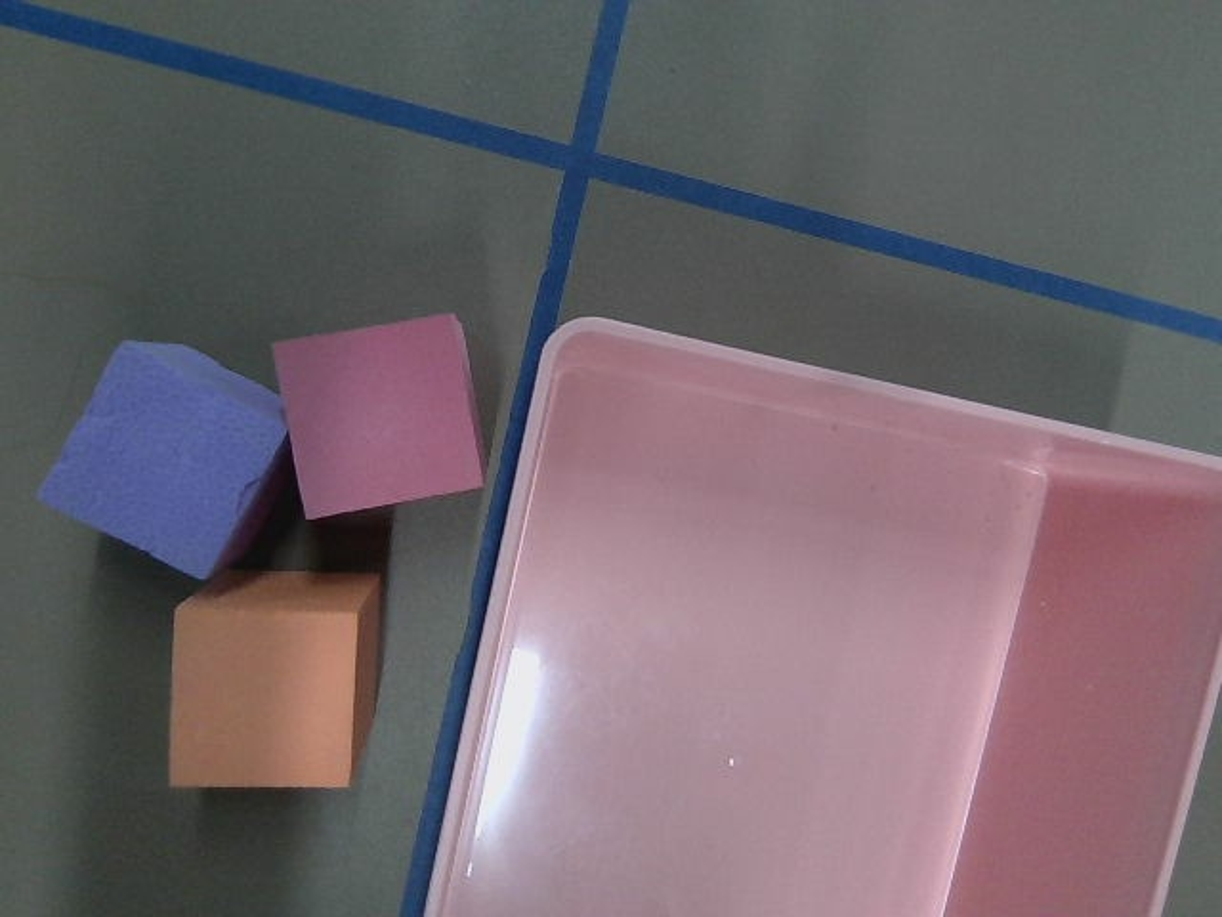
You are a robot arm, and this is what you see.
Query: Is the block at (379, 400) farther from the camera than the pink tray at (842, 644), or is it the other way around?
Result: the pink tray
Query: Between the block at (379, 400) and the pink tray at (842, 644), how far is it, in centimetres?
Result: about 22.2 centimetres
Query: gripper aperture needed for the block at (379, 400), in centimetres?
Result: about 6.0 centimetres
